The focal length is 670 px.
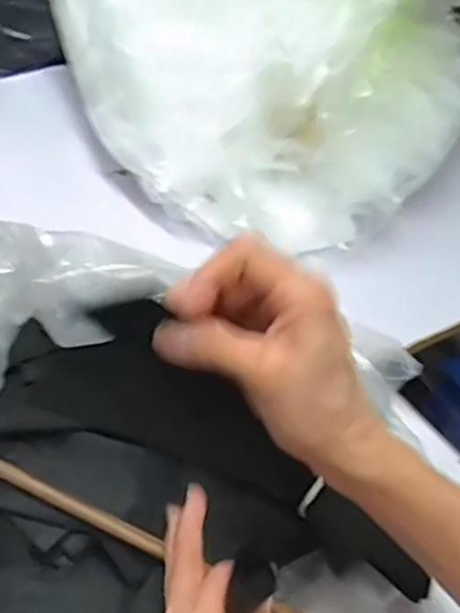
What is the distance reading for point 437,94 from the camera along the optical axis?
2.442 feet

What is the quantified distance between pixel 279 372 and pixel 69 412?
241 millimetres

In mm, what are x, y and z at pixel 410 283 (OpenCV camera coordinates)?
(184, -18, 732)

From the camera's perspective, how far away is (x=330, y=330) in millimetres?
328

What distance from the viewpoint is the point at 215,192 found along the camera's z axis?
0.689 metres

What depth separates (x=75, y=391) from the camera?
0.512 metres

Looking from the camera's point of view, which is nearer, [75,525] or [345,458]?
[345,458]

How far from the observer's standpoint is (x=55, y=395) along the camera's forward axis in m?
0.503

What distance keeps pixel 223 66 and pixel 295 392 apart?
0.441 meters

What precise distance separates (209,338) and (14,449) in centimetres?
22.6

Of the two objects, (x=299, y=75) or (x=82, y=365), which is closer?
(x=82, y=365)

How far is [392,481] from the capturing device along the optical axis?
0.319m

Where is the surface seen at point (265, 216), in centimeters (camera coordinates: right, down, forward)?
(3.1, -8.0, 66.6)

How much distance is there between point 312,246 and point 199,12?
0.783ft

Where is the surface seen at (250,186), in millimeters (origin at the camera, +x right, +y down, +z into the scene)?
(17, -110, 677)

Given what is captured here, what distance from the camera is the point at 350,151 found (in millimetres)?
694

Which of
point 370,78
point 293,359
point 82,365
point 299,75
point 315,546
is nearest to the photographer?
point 293,359

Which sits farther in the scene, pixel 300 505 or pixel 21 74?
pixel 21 74

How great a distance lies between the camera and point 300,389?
1.049 ft

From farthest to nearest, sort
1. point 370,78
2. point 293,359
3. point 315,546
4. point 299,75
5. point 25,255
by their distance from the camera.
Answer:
point 370,78 > point 299,75 > point 315,546 > point 25,255 > point 293,359

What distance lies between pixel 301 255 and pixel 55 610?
1.367ft

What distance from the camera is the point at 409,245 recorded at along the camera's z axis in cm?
73.1

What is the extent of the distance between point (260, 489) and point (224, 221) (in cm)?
30.2
